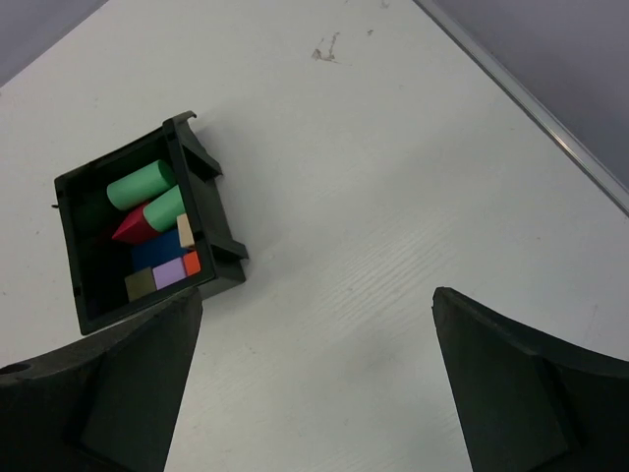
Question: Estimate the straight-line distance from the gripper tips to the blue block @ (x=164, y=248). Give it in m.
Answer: about 0.268 m

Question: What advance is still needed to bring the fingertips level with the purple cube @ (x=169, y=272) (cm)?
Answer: about 11.1 cm

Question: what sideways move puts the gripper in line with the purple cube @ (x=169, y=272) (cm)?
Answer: left: 13.1 cm

